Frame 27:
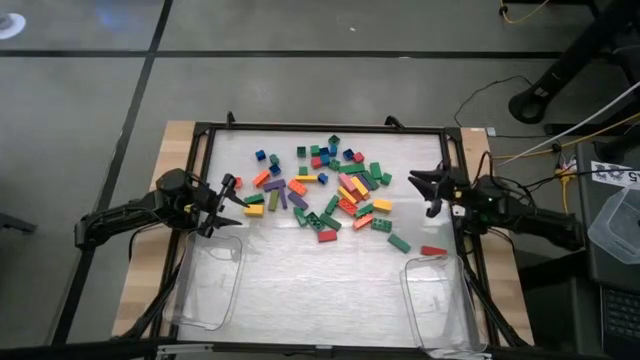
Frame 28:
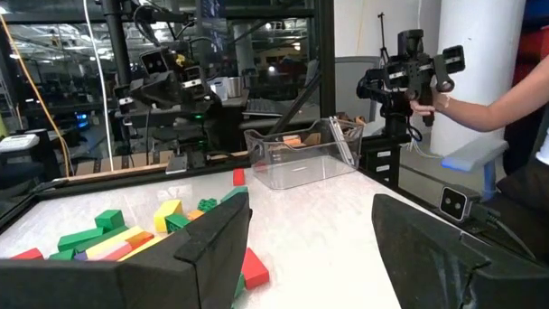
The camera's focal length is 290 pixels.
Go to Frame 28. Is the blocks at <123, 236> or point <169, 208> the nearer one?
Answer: The blocks at <123, 236>
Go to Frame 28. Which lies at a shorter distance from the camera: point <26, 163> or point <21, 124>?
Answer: Point <26, 163>
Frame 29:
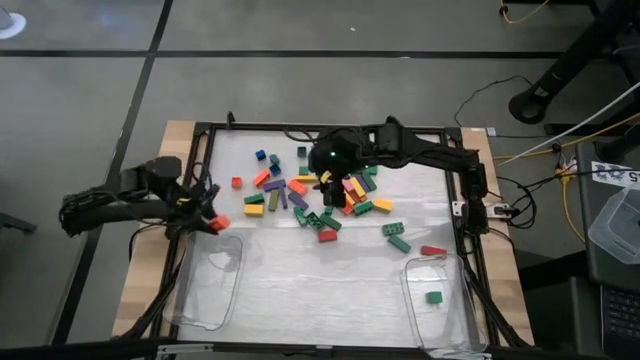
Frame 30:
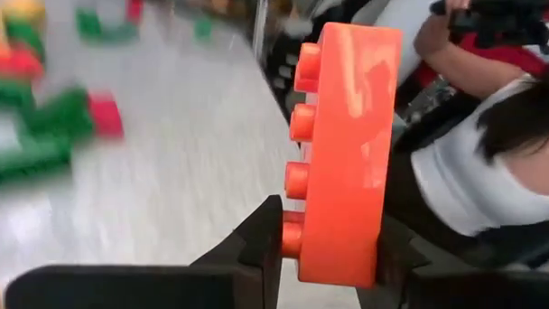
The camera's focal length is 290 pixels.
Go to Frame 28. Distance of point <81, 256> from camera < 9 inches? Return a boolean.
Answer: False
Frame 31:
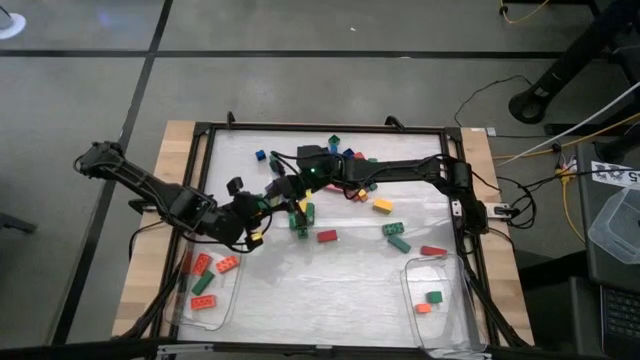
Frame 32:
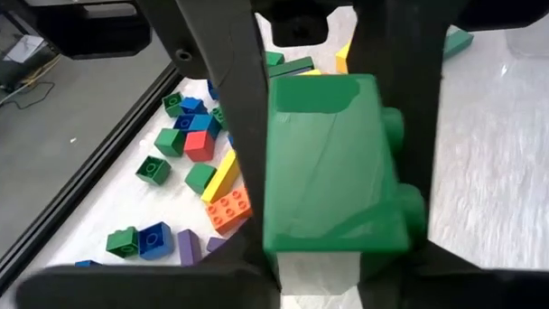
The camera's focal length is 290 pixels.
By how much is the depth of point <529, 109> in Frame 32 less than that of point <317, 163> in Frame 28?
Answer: 11.7 inches
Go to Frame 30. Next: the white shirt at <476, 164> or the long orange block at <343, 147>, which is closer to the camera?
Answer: The long orange block
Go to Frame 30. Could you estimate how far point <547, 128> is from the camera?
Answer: ~21.8 inches
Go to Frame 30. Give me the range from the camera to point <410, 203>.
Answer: ~29.6 inches
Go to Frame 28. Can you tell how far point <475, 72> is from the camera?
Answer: ~100.7 inches
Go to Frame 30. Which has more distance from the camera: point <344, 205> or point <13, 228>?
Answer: Point <13, 228>
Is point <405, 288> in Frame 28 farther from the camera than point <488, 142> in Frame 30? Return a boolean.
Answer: False
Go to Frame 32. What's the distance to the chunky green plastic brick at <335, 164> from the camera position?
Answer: ~2.1 inches
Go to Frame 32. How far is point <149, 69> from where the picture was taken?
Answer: ~97.5 inches
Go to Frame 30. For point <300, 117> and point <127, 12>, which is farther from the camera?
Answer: Point <127, 12>
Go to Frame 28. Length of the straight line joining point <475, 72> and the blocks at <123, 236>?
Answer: ~120.0 inches
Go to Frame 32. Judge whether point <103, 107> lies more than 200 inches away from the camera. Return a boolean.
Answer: False
